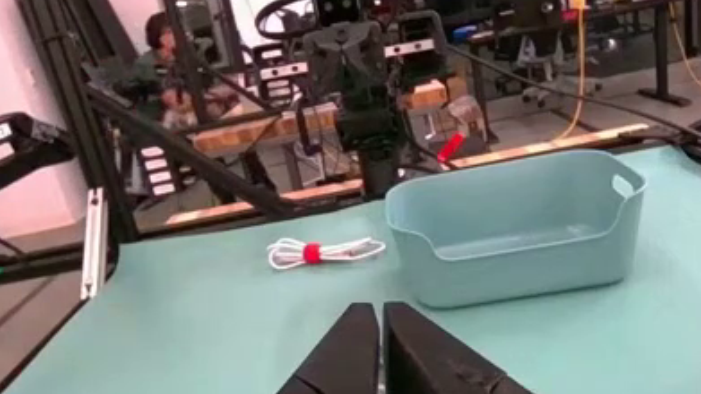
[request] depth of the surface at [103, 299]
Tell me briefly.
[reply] 24.6 in or so.
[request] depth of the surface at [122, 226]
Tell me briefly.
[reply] 30.0 in or so.
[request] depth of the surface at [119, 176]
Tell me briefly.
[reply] 29.6 in or so.
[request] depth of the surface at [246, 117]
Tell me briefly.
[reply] 71.7 in or so.
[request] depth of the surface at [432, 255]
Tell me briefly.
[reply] 17.6 in or so.
